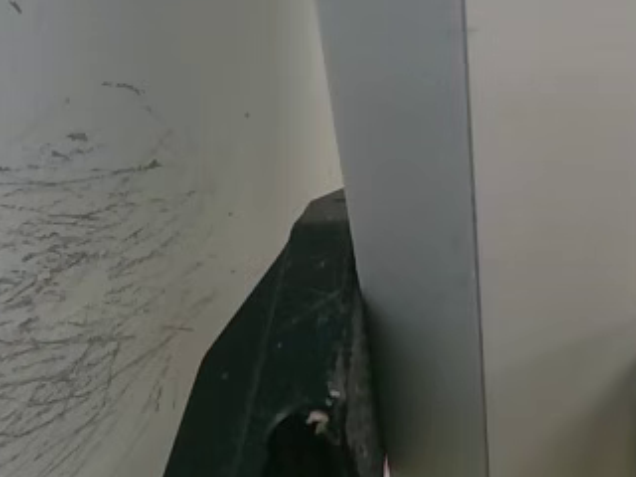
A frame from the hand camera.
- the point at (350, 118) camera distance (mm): 62
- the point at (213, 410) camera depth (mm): 65
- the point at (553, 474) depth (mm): 75
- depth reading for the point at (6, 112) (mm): 103
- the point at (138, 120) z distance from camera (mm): 123
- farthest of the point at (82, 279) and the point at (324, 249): point at (82, 279)
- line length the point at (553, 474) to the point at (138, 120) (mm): 80
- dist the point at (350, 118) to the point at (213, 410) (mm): 25
